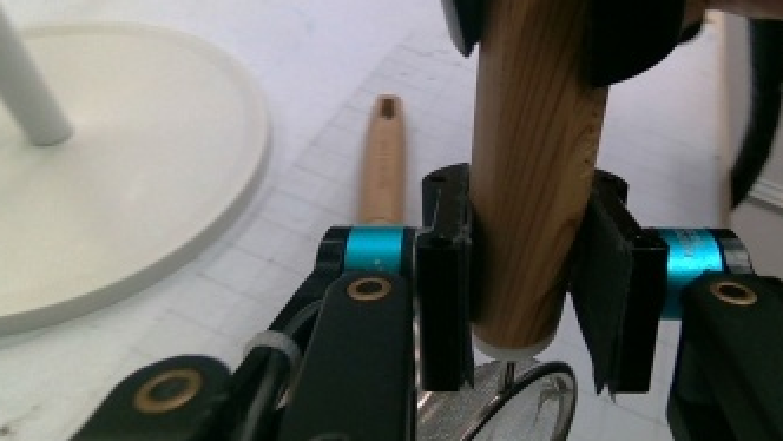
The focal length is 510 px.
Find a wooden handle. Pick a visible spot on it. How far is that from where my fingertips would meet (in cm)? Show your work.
Where the fingertips would meet: at (513, 216), depth ≈ 11.4 cm
Wooden handle: at (541, 109), depth ≈ 8.0 cm
Forward = object depth - fingertip depth = 8.0 - 11.4 = -3.4 cm
Right of the fingertips ≈ 0.2 cm
Down from the fingertips ≈ -1.9 cm
Straight-line distance = √(forward² + right² + down²) = √((-3.4)² + 0.2² + (-1.9)²) = 3.9 cm
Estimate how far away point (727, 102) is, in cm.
40.1
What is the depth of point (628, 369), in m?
0.078
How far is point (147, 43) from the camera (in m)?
0.316
